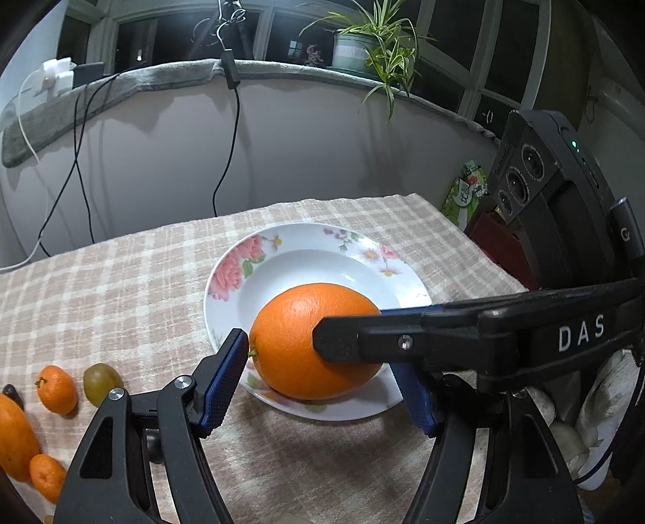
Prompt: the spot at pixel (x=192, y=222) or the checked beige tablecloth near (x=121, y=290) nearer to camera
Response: the checked beige tablecloth near (x=121, y=290)

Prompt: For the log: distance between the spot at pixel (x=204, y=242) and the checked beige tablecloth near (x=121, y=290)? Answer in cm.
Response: about 10.5 centimeters

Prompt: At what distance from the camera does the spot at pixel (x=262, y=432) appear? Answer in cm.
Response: about 12.9 centimeters

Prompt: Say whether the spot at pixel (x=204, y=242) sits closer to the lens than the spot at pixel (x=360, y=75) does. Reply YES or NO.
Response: YES

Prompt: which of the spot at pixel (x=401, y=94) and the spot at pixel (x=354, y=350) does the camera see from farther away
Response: the spot at pixel (x=401, y=94)

